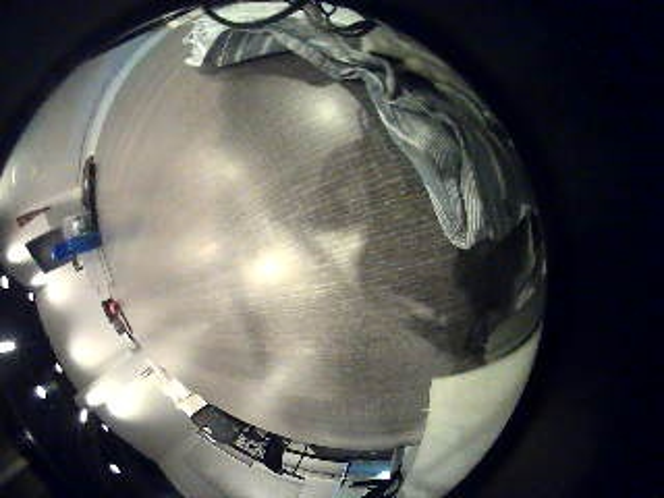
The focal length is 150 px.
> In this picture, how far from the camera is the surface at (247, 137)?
0.065 m
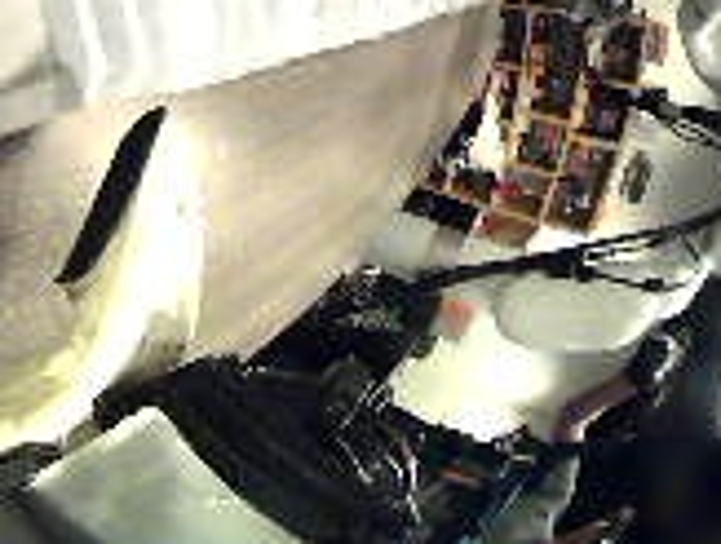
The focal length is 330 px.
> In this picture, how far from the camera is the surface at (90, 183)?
0.096 m
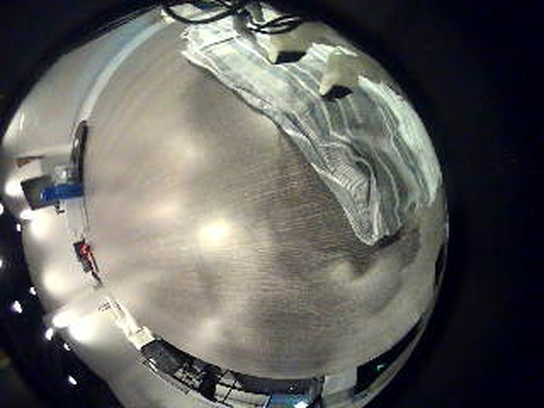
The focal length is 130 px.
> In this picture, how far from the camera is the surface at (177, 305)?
0.169 m
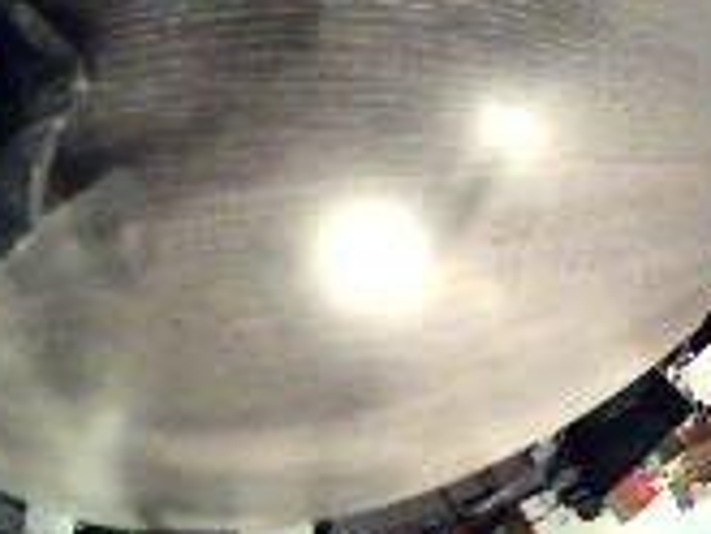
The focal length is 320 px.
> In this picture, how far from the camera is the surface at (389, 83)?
0.083 m
